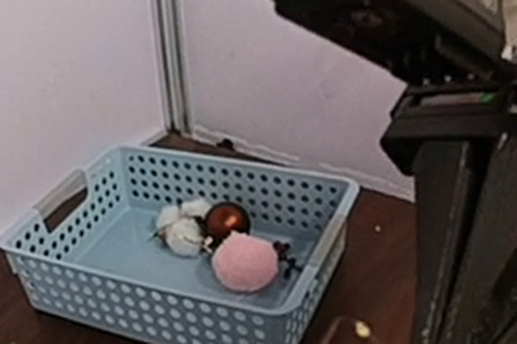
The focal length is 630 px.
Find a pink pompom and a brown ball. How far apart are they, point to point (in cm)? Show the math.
Pink pompom: pixel (245, 260), depth: about 59.3 cm
Brown ball: pixel (228, 217), depth: about 64.5 cm
Difference across the image: about 4.6 cm
Depth difference = 64.5 - 59.3 = 5.2 cm
Total distance = sqrt(difference across the image^2 + depth difference^2) = sqrt(4.6^2 + 5.2^2) = 6.9 cm
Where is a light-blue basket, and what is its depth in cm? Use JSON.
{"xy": [145, 305], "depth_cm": 51.4}
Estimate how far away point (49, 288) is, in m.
0.553
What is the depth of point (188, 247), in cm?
64.1
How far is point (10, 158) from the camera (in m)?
0.711
